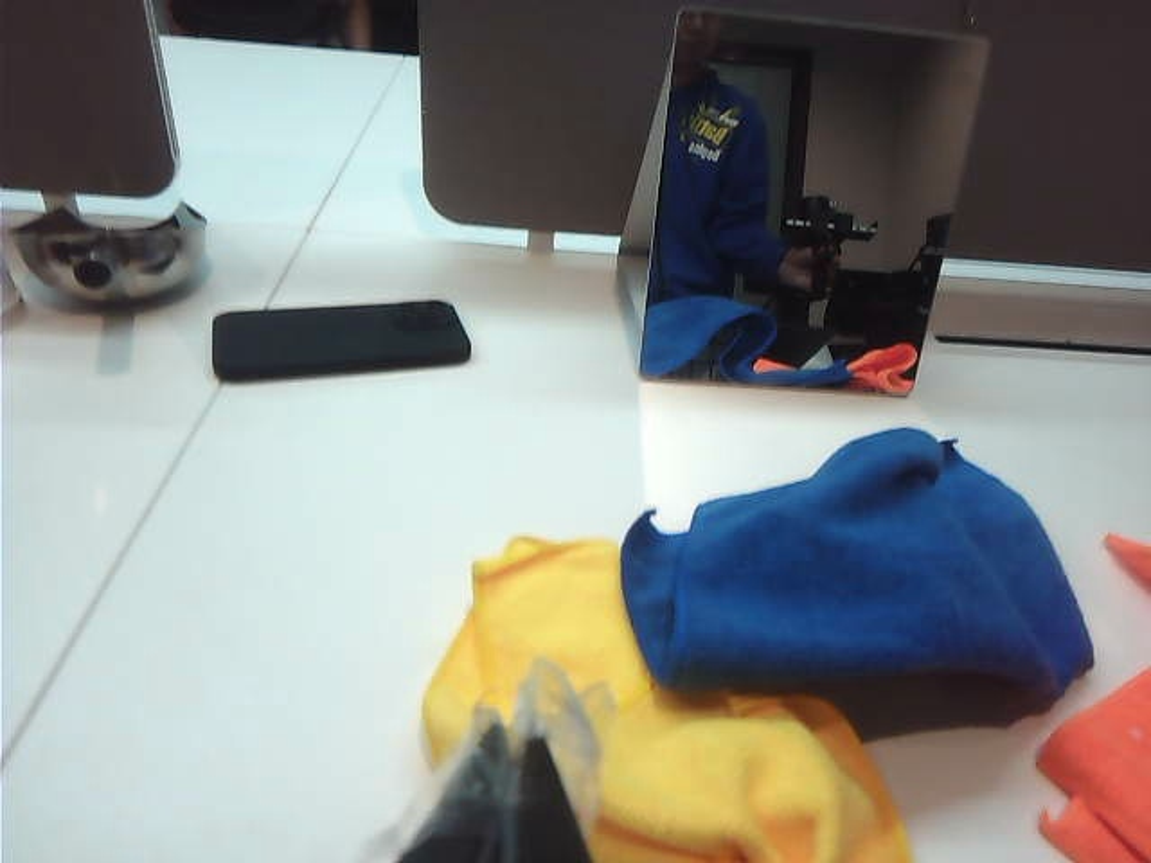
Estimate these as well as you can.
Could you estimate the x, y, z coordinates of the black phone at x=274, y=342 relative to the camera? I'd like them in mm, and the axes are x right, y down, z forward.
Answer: -208, -60, 537
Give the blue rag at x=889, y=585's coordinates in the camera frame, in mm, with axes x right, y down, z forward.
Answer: 117, 60, 322
